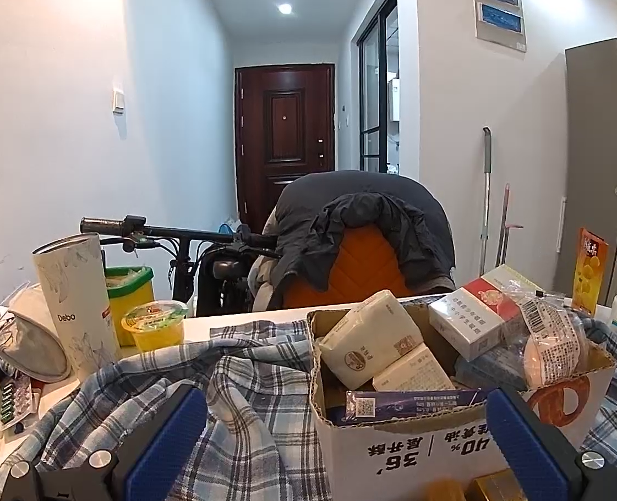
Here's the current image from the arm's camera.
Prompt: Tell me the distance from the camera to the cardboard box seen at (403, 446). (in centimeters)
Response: 15.3 centimeters

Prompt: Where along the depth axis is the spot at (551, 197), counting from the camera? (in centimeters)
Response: 152.0 centimeters

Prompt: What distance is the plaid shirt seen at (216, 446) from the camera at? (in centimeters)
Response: 22.9 centimeters

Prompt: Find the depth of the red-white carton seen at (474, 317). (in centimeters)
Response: 22.9 centimeters

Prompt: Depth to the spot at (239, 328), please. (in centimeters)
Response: 45.4 centimeters

